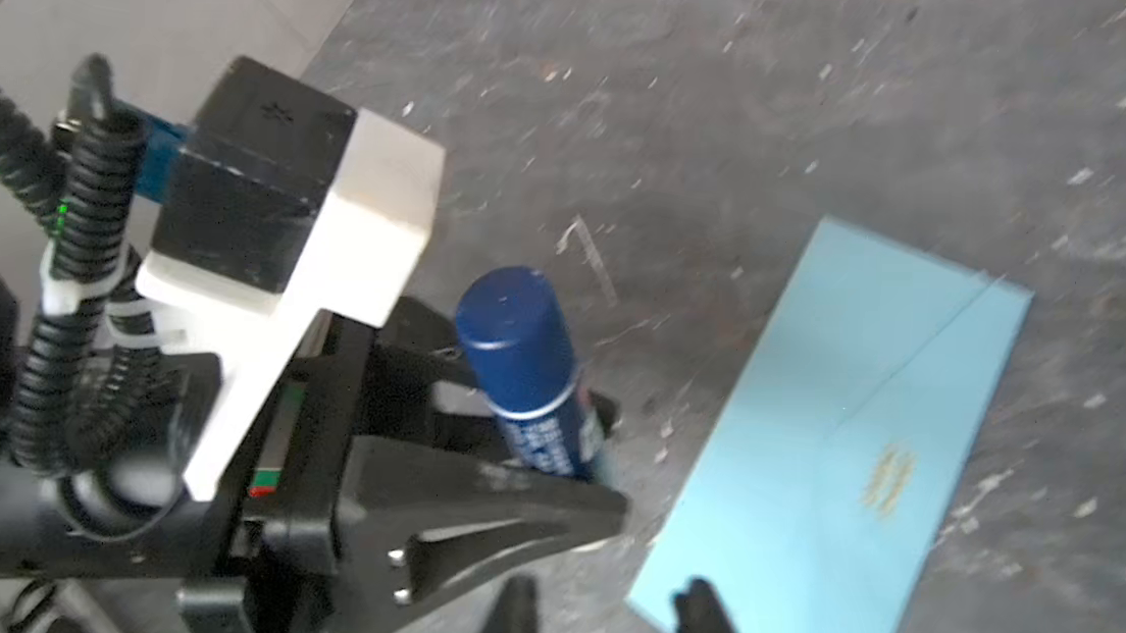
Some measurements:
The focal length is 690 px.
Would pulling the plain light blue paper envelope at pixel (811, 506) toward the dark blue cap at pixel (512, 327) mean dragging it to the left in the image?
Answer:
yes
Under the rule 'ignore the plain light blue paper envelope at pixel (811, 506) unless it is the nearer of it and the dark blue cap at pixel (512, 327) to the lens', is the plain light blue paper envelope at pixel (811, 506) ignored?
Answer:
yes
Under the rule 'ignore the plain light blue paper envelope at pixel (811, 506) unless it is the farther of it and the dark blue cap at pixel (512, 327) from the lens', is the plain light blue paper envelope at pixel (811, 506) ignored?
Answer:
no
If the dark blue cap at pixel (512, 327) were nudged slightly leftward in the image, would it get farther sideways from the plain light blue paper envelope at pixel (811, 506)?
Answer:
yes
If the image is revealed gradually from the bottom up, which of the dark blue cap at pixel (512, 327) or the plain light blue paper envelope at pixel (811, 506) appears last?
Answer:
the dark blue cap
